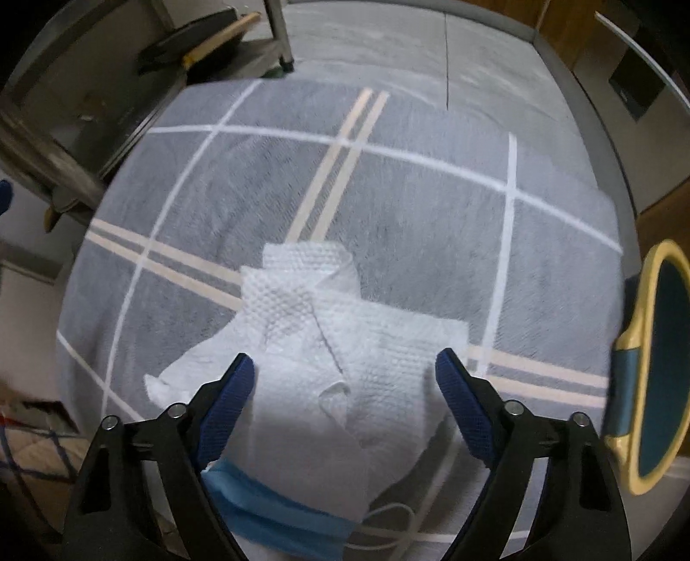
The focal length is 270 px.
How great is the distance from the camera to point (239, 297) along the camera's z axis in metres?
0.15

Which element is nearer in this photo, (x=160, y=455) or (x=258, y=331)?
(x=160, y=455)

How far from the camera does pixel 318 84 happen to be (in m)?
0.19

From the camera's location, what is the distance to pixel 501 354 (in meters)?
0.13

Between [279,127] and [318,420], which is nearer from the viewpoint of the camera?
[318,420]

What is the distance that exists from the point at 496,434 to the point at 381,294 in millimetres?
97

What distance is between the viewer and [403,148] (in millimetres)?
169

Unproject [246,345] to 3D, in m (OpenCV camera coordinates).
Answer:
(-0.057, 0.034, 0.142)

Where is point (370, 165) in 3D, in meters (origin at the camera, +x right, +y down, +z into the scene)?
(0.016, -0.082, 0.167)

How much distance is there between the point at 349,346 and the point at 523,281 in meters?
0.12

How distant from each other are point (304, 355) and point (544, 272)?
162 mm

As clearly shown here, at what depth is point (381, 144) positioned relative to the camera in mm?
171

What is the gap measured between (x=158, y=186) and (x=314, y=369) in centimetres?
20.1

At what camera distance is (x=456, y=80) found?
49.5 cm

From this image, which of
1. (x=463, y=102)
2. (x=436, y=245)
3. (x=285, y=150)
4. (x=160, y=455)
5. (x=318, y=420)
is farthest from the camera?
(x=463, y=102)

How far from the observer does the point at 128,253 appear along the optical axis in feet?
0.54

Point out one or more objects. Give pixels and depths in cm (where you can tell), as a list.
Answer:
- blue face mask (276, 514)
- crumpled white paper towel (328, 341): 14.0 cm
- grey checked floor mat (410, 207): 15.9 cm

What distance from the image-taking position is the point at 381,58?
0.53 metres
